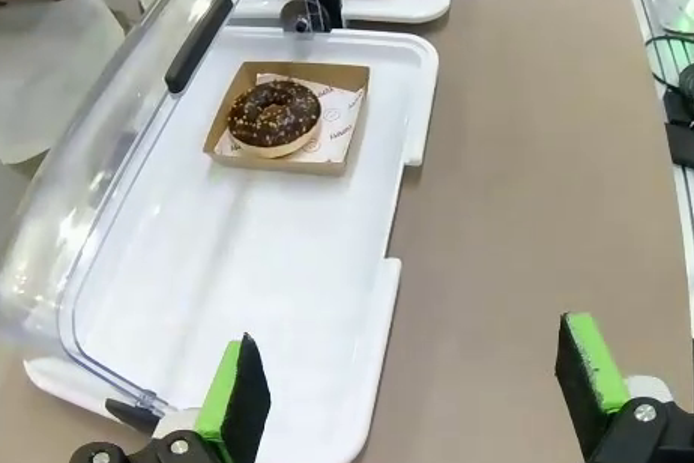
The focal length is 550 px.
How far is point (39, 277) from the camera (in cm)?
30.1
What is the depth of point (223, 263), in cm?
45.3
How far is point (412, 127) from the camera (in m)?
0.541
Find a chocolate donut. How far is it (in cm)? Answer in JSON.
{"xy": [275, 111], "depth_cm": 55.1}
